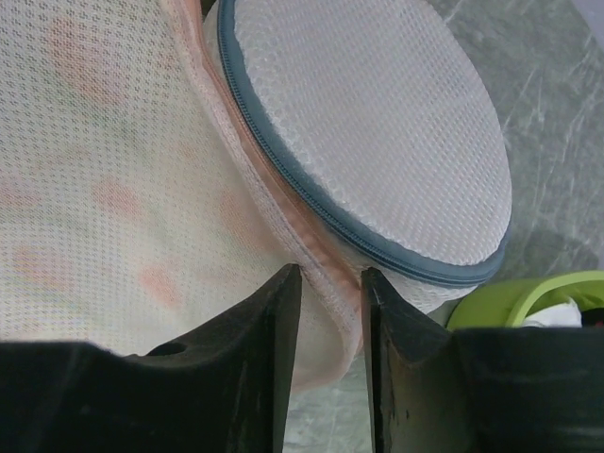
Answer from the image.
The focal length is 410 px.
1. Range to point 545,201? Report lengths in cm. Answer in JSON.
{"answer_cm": 41.8}
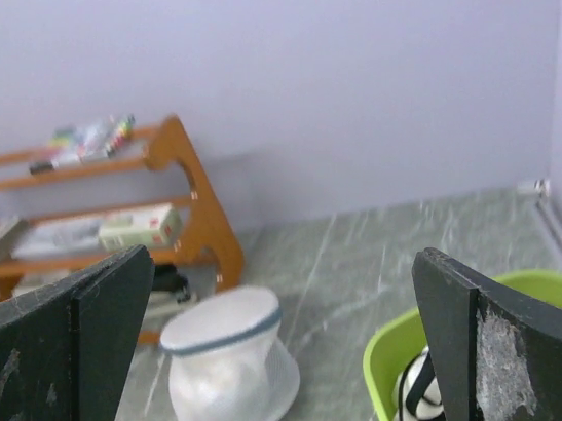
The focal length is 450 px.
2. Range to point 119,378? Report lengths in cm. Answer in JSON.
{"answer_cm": 12.5}
